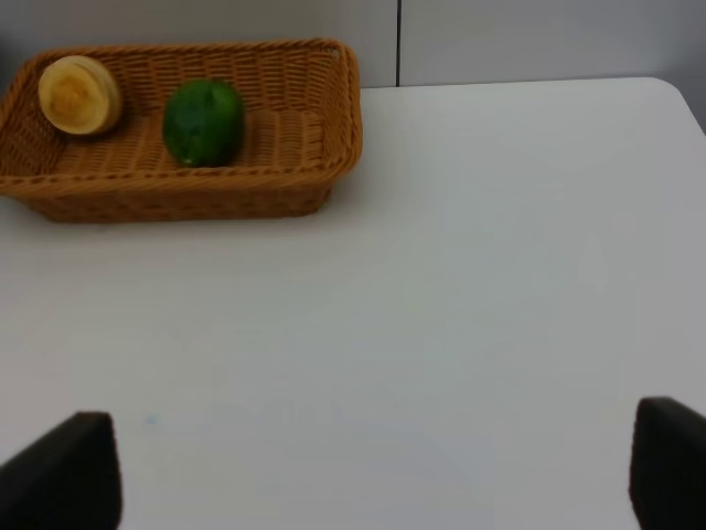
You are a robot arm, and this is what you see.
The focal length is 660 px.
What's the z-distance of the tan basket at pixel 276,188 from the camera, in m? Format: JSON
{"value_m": 0.487}
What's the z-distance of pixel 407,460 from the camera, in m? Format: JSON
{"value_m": 0.398}
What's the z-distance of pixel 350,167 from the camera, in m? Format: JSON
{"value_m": 0.496}
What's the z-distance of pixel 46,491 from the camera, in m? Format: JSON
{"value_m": 0.095}
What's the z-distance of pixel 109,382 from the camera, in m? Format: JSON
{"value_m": 0.443}
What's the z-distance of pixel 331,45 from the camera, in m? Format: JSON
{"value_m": 0.609}
